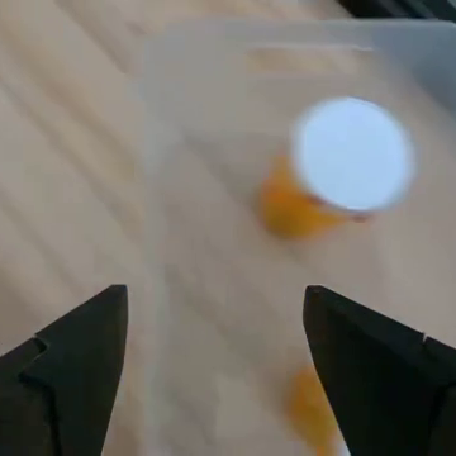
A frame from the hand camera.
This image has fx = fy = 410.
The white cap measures 4.8 cm across.
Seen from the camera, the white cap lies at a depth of 15.4 cm.
